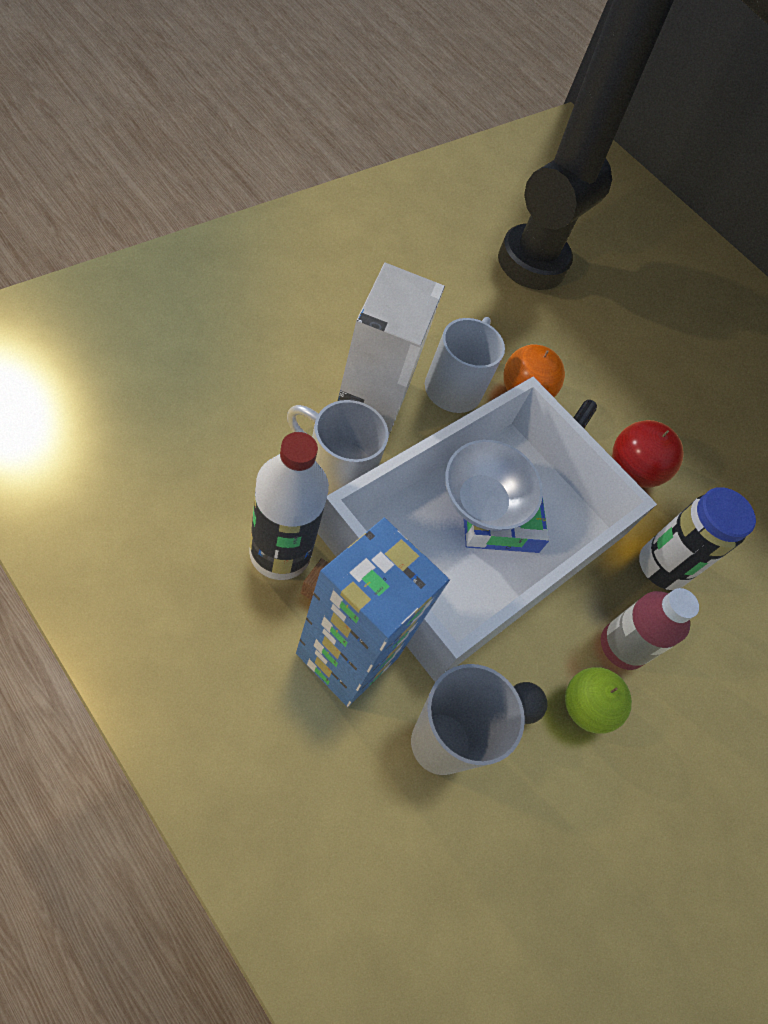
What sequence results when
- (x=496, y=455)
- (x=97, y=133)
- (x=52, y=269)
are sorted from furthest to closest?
(x=97, y=133), (x=52, y=269), (x=496, y=455)

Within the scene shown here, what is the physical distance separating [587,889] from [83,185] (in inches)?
86.49

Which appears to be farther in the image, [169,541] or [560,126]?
[560,126]

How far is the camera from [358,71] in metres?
2.679

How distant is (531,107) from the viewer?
109.60 inches

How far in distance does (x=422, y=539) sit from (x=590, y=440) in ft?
0.717

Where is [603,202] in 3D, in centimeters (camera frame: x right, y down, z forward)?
(34.4, -48.5, 118.4)

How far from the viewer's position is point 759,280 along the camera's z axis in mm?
1166

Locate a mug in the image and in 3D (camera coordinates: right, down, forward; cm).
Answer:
(459, 377), at (8.6, -15.4, 86.6)

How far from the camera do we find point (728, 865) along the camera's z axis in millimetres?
718

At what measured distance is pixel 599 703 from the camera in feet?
2.339

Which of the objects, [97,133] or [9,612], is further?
[97,133]

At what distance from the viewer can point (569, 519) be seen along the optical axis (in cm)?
87.3

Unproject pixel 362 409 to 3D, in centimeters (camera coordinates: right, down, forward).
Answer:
(-2.3, -10.9, 80.7)

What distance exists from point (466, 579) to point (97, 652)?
37.4 centimetres

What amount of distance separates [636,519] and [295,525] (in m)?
0.370

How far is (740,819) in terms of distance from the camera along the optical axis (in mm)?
742

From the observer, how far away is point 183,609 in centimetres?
73.4
